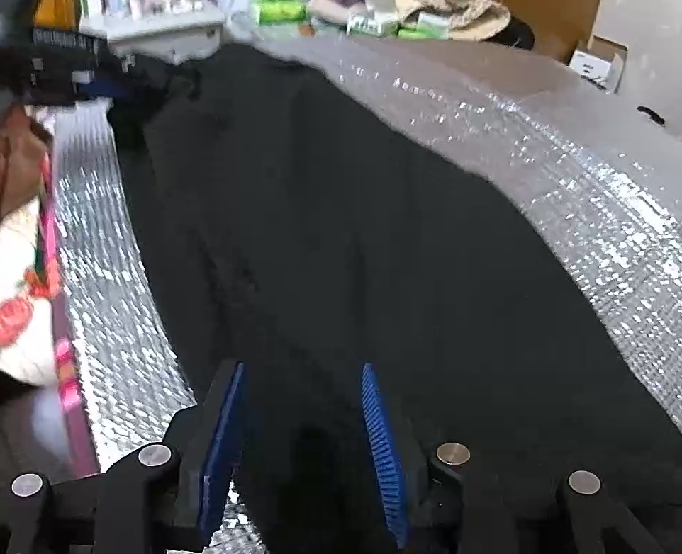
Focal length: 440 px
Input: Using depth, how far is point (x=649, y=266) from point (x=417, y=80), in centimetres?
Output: 29.6 centimetres
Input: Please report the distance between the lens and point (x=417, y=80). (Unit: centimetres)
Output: 42.7 centimetres
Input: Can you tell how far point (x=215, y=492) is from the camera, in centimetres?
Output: 7.5 centimetres
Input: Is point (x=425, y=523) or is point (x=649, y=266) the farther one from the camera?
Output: Point (x=649, y=266)
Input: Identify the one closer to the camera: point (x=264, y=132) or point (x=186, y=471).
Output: Point (x=186, y=471)
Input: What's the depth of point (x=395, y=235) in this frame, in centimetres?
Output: 23.8 centimetres
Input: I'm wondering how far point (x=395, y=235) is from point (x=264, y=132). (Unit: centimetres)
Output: 12.7 centimetres
